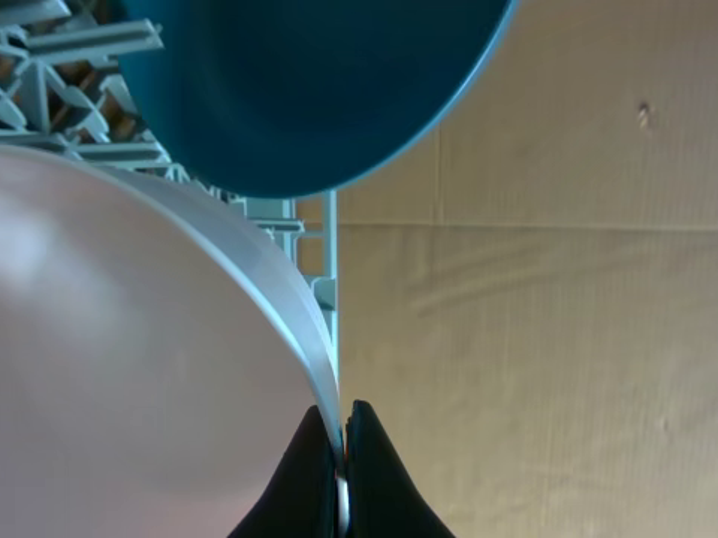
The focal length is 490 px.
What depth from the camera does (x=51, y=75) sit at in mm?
243

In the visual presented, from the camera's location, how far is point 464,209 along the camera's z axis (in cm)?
54.2

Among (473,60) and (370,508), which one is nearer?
(370,508)

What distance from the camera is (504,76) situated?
1.645ft

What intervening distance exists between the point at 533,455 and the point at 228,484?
1.699ft

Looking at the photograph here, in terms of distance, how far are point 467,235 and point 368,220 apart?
0.380ft

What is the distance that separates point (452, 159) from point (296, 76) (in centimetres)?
33.5

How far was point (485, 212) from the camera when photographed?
0.535 metres

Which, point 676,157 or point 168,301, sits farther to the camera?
point 676,157

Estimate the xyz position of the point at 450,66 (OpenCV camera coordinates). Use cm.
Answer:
(3.1, -6.8, 16.5)

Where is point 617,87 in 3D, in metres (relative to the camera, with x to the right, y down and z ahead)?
(0.244, -0.172, 0.471)

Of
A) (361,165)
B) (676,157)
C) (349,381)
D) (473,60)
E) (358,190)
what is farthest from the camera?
(349,381)

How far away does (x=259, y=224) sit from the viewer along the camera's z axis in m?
0.411

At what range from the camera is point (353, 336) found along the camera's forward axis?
2.032ft

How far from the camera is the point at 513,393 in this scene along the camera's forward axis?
1.862 ft

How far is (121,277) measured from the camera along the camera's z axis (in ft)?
0.422

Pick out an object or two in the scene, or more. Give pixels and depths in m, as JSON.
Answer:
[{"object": "white bowl", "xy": [51, 329], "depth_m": 0.136}]

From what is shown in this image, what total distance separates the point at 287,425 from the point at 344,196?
0.473 m
